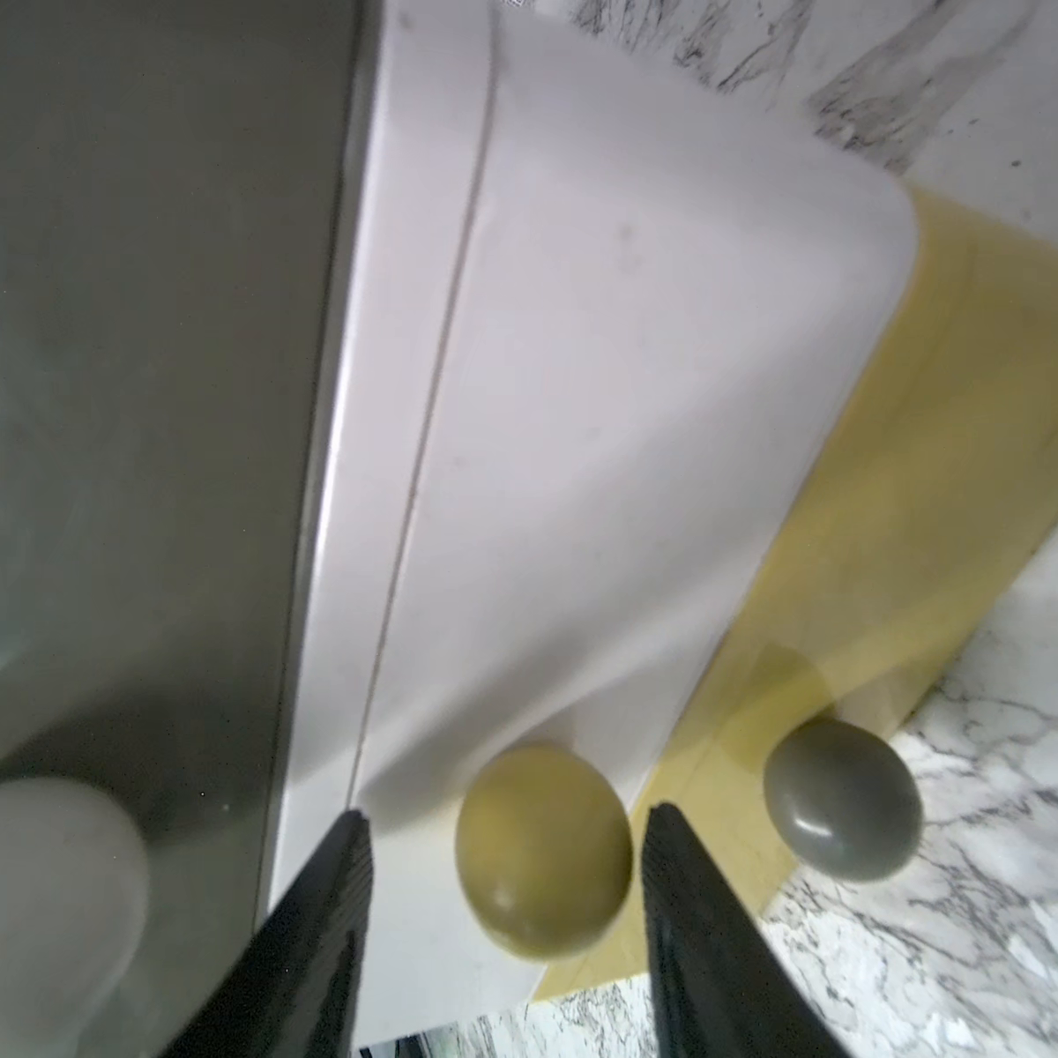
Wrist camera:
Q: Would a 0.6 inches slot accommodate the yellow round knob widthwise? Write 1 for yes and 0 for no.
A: 0
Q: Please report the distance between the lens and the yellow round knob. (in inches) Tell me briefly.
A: The camera is separated from the yellow round knob by 3.4 inches.
